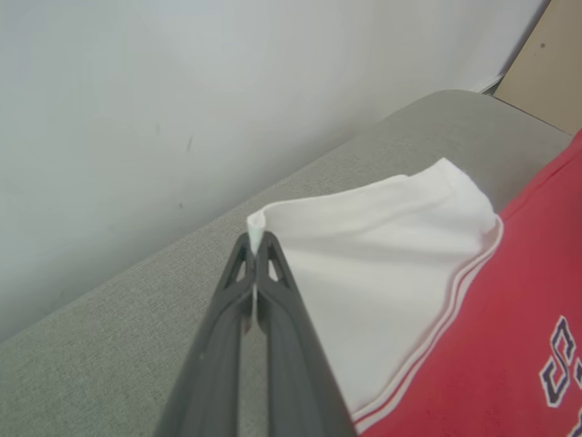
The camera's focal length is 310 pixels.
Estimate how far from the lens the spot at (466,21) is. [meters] The depth is 0.710 m.
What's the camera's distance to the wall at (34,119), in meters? Somewhere near 0.216 m.
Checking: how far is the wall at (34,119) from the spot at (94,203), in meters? About 0.102 m apart.
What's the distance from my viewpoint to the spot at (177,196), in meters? About 0.381 m from the camera.
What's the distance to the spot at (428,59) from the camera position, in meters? 0.686 m from the camera.
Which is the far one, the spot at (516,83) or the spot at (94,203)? The spot at (516,83) is more distant.
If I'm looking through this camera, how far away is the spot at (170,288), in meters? Roughly 0.234 m from the viewpoint.
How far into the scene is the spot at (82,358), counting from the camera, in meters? About 0.187 m.
